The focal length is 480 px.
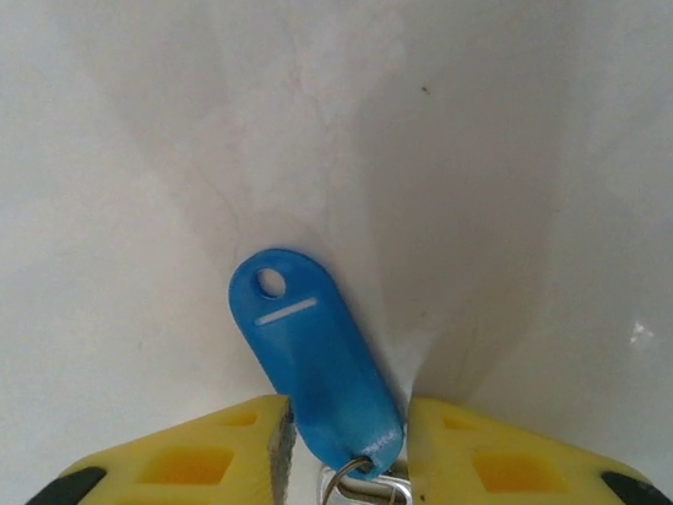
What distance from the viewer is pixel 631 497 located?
0.06 metres

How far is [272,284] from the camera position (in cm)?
8.9

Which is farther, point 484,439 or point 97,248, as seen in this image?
point 97,248

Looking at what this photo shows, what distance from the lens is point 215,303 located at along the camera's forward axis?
0.10m

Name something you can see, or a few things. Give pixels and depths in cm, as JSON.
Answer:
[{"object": "key", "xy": [310, 347], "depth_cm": 8.9}]

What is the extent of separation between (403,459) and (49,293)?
0.08m

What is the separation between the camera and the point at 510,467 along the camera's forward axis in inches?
2.81

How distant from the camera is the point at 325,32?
0.234 ft

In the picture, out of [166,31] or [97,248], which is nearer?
[166,31]

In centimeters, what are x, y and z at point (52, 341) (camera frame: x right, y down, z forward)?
(-6.6, 2.1, 11.2)

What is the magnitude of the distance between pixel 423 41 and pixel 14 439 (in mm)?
143

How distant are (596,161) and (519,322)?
2.8 cm

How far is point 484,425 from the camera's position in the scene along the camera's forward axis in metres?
0.08

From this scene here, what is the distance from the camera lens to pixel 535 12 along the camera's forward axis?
0.206ft

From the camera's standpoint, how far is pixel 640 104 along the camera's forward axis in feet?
0.21

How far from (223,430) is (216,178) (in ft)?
0.14

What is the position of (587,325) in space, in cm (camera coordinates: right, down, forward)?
(4.0, 1.2, 7.6)

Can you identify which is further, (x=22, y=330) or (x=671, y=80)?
(x=22, y=330)
